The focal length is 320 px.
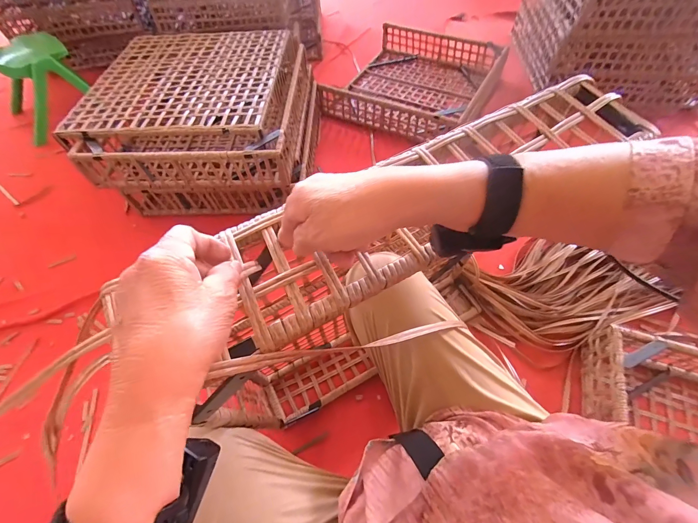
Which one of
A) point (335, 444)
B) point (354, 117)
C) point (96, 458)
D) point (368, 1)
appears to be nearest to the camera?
point (96, 458)

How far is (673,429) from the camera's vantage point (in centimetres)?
80.9

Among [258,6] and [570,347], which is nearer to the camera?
[570,347]

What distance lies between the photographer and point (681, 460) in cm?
18.3

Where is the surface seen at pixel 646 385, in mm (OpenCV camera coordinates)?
(808, 337, 876)

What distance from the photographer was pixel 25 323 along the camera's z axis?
0.98 m

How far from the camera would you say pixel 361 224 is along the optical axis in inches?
9.25

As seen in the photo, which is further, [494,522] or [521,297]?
[521,297]

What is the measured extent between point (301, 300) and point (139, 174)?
3.203ft

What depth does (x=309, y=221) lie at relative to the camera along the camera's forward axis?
0.797 ft

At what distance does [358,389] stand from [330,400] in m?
0.08

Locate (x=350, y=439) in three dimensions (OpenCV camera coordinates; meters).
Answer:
(0.005, 0.418, 0.756)

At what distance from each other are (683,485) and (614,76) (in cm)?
178.4

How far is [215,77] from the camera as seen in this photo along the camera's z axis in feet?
3.57

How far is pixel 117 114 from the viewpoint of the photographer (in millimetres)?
1002

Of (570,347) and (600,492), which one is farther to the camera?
(570,347)

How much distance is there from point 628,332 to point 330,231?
36.78 inches

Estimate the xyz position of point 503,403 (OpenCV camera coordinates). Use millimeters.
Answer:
(197, 182, 412)

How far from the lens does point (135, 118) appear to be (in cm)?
98.4

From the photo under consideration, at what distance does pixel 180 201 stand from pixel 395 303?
37.87 inches

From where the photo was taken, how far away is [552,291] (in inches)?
39.71

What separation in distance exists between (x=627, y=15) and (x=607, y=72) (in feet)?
0.87

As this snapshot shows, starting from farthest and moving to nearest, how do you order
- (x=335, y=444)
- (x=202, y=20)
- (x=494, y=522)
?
(x=202, y=20)
(x=335, y=444)
(x=494, y=522)
